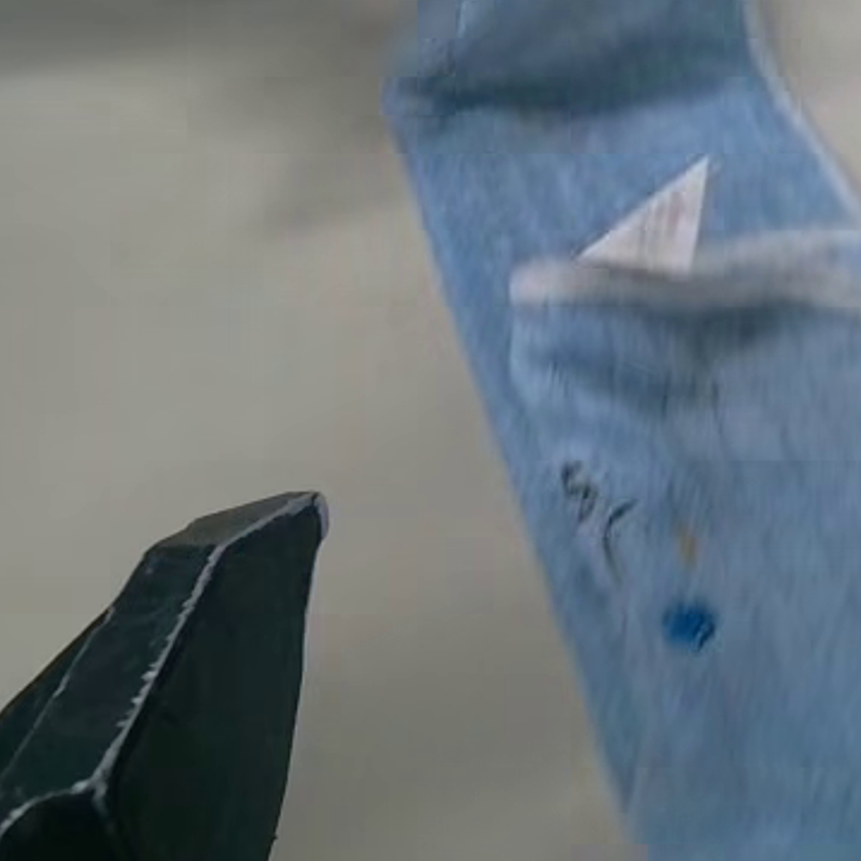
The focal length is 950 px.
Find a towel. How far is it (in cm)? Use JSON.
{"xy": [763, 444], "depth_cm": 22.8}
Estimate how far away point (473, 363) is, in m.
0.23
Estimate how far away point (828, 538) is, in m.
0.22
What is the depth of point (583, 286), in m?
0.24
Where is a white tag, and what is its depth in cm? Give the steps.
Pixel: (658, 226)
Edges: (641, 206), (689, 267)
Apparent size = sqrt((689 - 641)^2 + (267 - 206)^2) = 78 px
Physical size ≈ 2.2 cm
Depth = focal length * physical size / apparent size = 950 * 2.2 / 78 = 26.8 cm
